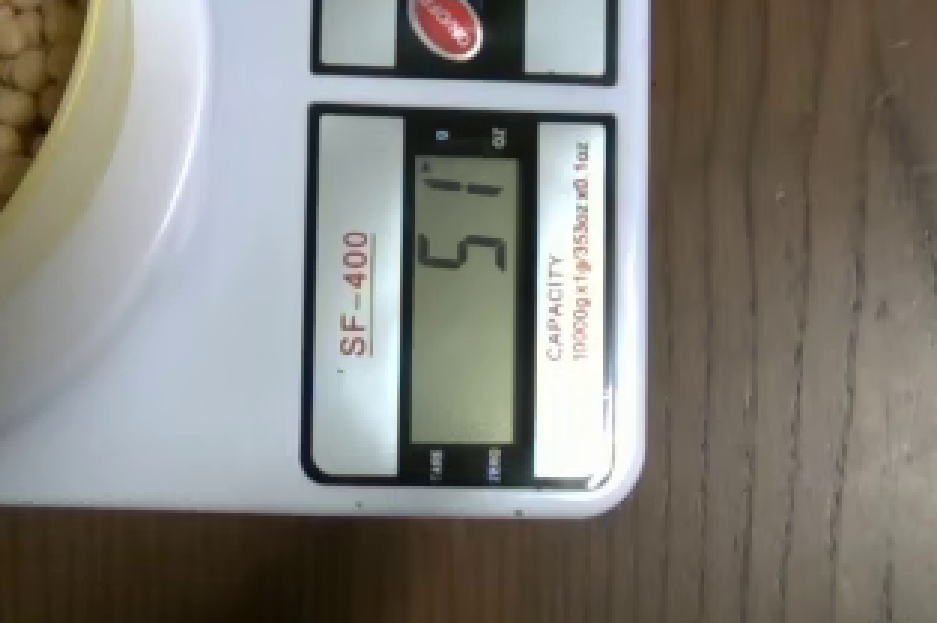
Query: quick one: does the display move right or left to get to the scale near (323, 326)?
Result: left
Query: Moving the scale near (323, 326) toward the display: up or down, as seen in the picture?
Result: up
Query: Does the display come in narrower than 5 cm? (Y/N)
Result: Y
